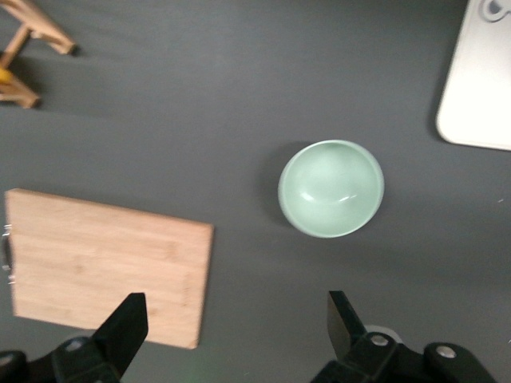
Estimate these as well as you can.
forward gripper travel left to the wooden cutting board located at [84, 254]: 13.3in.
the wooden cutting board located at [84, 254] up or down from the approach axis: Down.
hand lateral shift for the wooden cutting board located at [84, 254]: Left by 10.9in.
